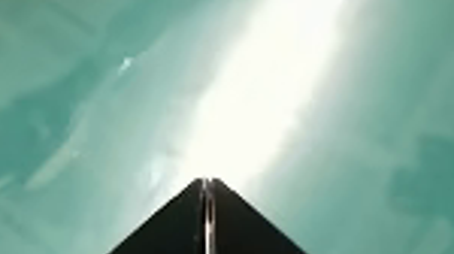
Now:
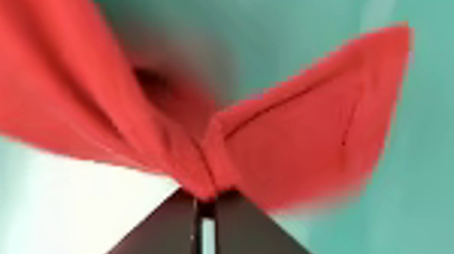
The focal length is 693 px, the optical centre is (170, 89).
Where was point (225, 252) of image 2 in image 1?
on the gripper
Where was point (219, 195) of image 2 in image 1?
on the gripper
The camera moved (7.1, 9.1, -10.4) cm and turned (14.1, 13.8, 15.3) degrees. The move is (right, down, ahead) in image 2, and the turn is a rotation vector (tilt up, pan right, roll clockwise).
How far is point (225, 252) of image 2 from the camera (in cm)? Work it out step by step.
In image 1: it moves with the camera, so can't triangulate
Depth ≈ 12.7 cm
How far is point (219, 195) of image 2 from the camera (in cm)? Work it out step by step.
In image 1: it moves with the camera, so can't triangulate
Depth ≈ 15.2 cm
